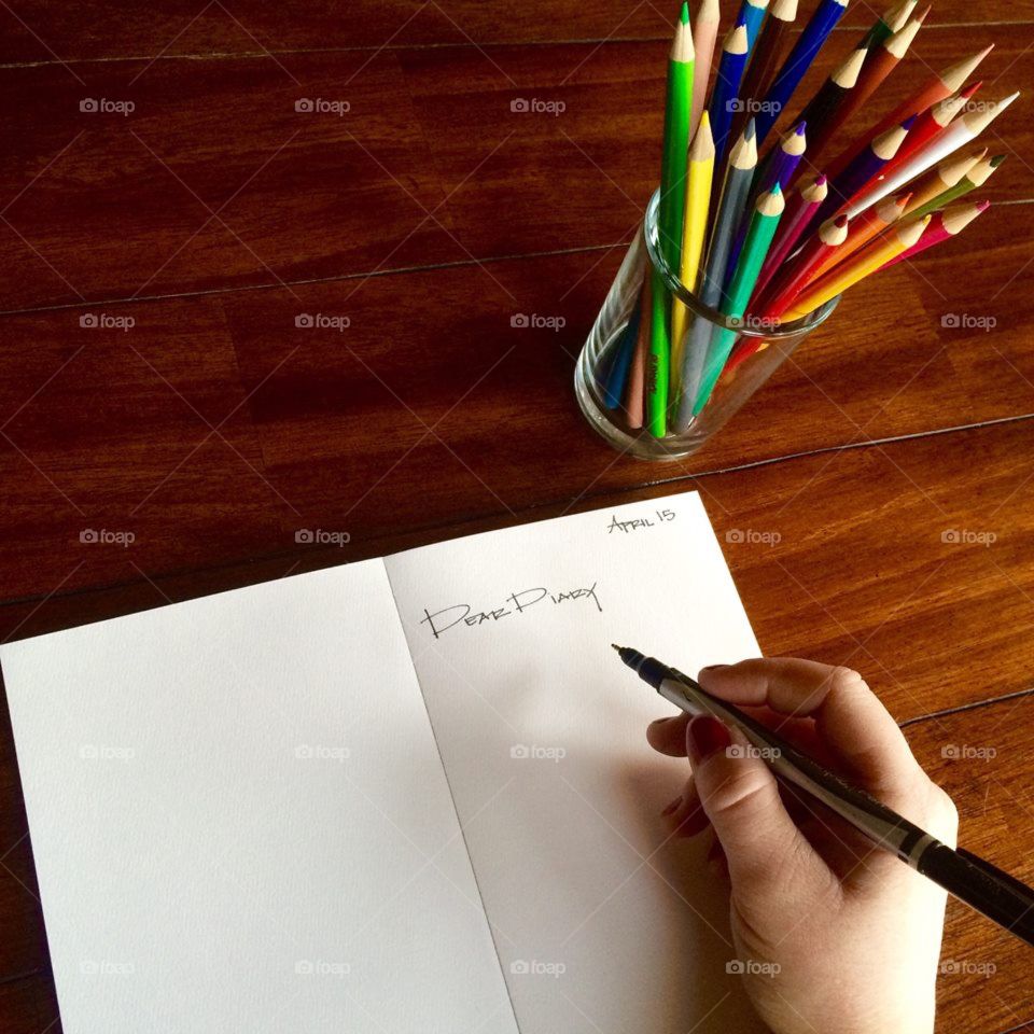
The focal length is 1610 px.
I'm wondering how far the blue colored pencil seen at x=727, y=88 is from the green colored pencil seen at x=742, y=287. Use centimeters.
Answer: 7.4 centimeters
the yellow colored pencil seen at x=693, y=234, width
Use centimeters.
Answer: 0.8 centimeters
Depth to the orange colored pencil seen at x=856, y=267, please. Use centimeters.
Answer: 60.7 centimeters
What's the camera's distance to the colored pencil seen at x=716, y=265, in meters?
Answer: 0.619 meters
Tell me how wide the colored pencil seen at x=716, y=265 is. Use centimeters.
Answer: 0.7 centimeters
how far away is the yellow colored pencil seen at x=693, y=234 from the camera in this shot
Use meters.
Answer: 0.612 meters
